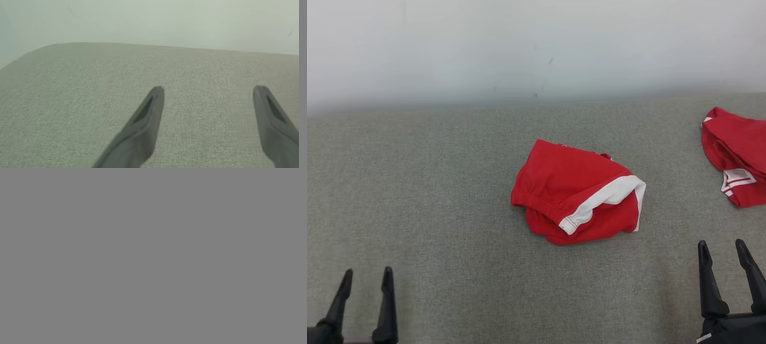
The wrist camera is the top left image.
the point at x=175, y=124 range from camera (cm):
25
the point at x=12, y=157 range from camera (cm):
25
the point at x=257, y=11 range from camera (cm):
53
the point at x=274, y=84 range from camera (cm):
30
